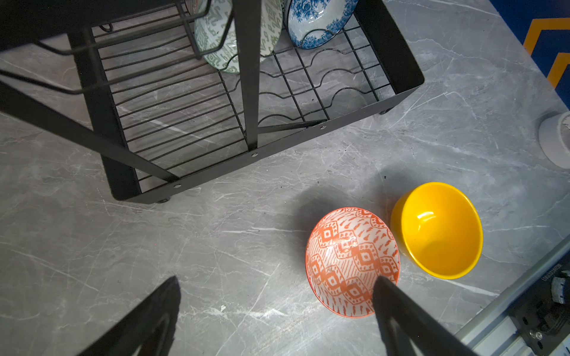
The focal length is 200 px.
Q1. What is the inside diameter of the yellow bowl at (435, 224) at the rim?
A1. approx. 102 millimetres

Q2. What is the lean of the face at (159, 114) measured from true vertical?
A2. approx. 89°

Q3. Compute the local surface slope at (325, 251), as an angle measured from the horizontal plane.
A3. approx. 15°

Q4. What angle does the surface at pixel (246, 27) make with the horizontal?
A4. approx. 90°

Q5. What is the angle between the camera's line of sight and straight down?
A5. approx. 13°

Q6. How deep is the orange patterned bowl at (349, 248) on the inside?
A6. approx. 46 millimetres

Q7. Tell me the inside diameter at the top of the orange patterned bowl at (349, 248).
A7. approx. 108 millimetres

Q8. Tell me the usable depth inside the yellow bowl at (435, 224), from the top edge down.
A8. approx. 46 millimetres

